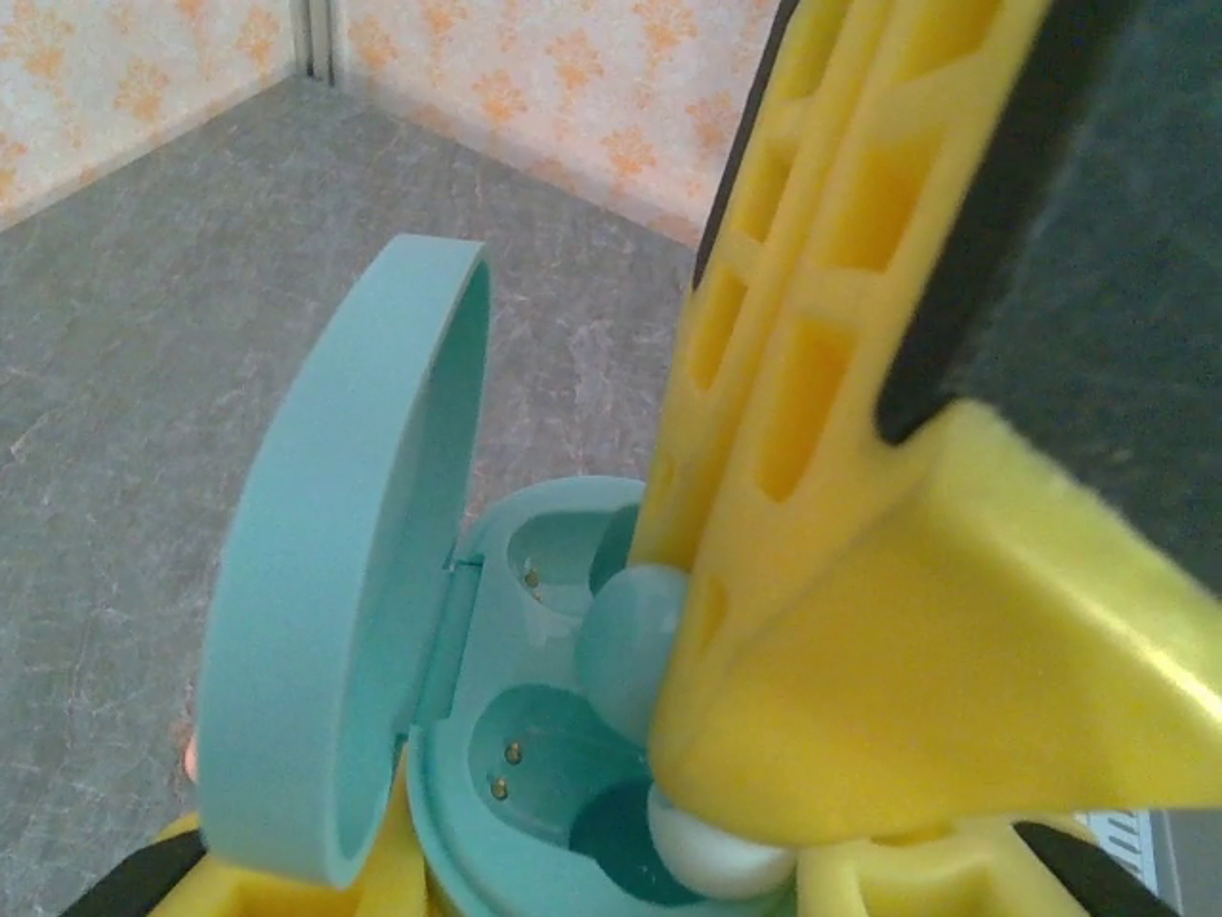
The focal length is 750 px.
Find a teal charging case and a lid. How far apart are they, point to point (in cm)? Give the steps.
Teal charging case: at (333, 677), depth ≈ 4.8 cm
Lid: at (325, 616), depth ≈ 4.8 cm
Gap in the image plane ≈ 0.4 cm
Depth gap = 4.8 − 4.8 = 0.0 cm
Distance = √(gap in the image plane² + depth gap²) = √(0.4² + 0.0²) = 0.4 cm
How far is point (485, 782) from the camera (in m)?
0.07
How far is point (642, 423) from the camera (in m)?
0.56
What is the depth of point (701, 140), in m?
0.70
